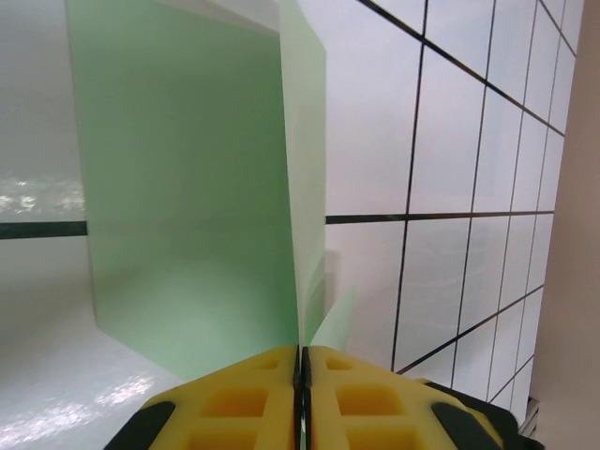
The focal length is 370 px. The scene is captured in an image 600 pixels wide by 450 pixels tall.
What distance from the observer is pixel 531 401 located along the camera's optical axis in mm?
589

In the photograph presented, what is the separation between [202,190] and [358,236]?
9.1 centimetres

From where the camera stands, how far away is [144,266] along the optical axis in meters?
0.112

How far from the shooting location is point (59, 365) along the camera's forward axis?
0.099 meters

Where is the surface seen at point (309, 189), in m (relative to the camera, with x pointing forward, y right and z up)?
(0.156, 0.005, 0.016)

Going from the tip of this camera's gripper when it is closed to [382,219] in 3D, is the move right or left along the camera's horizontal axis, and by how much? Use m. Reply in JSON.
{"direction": "right", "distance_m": 0.044}

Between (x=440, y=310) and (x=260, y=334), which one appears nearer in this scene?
(x=260, y=334)

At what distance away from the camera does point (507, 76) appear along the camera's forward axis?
0.308m

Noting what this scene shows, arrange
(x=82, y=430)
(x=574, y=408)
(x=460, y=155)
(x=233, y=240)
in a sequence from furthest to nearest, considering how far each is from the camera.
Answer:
(x=574, y=408)
(x=460, y=155)
(x=233, y=240)
(x=82, y=430)

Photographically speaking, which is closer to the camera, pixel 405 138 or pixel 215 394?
pixel 215 394

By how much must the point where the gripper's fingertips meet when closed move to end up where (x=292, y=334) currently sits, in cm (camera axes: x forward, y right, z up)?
(6.8, -0.4, -1.2)

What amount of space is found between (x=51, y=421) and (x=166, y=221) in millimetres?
62

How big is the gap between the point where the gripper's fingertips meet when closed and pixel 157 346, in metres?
0.052

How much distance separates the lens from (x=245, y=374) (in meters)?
0.074

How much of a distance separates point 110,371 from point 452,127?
236 millimetres

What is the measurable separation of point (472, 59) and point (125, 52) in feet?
0.788

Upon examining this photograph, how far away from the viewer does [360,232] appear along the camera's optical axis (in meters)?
0.187

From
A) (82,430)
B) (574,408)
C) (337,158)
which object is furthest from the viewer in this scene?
(574,408)

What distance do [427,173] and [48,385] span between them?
0.689 feet

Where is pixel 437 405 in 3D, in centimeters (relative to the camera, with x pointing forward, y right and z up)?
(6.2, 2.3, -3.0)

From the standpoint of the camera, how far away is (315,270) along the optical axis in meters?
0.165

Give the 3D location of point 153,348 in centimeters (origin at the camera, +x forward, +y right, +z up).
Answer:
(11.7, -4.6, -3.8)

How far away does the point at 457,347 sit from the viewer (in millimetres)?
303

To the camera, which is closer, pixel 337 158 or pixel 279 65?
pixel 279 65

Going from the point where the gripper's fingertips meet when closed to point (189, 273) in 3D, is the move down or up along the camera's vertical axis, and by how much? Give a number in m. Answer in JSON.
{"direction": "up", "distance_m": 0.019}

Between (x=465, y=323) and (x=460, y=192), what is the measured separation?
0.116 m

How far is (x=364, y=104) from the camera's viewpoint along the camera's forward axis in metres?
0.176
